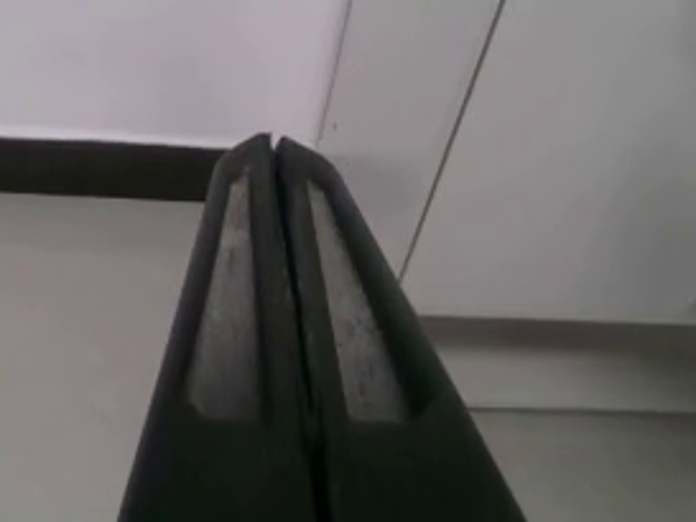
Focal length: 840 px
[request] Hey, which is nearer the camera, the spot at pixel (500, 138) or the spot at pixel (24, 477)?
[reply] The spot at pixel (500, 138).
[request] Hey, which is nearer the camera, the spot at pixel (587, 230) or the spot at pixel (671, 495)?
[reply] The spot at pixel (587, 230).
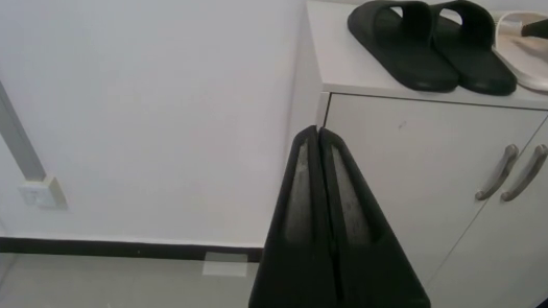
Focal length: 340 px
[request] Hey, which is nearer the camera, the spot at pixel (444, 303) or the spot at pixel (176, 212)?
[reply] The spot at pixel (444, 303).
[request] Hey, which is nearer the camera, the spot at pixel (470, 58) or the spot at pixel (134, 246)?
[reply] The spot at pixel (470, 58).
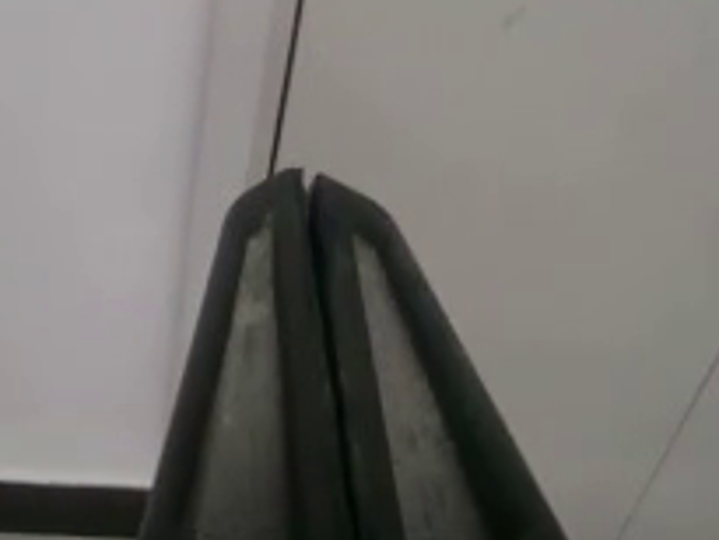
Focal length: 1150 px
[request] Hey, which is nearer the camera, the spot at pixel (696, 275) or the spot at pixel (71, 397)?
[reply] The spot at pixel (696, 275).
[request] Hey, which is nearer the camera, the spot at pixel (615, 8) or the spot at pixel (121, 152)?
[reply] The spot at pixel (615, 8).
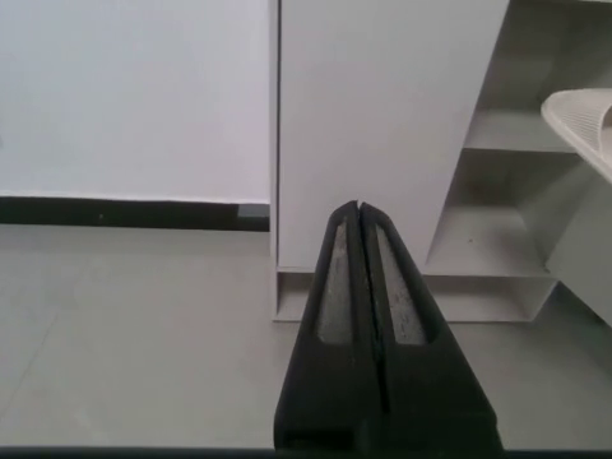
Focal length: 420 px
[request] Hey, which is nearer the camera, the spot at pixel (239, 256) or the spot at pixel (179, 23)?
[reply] The spot at pixel (179, 23).
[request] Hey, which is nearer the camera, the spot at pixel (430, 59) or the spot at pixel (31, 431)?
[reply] The spot at pixel (430, 59).
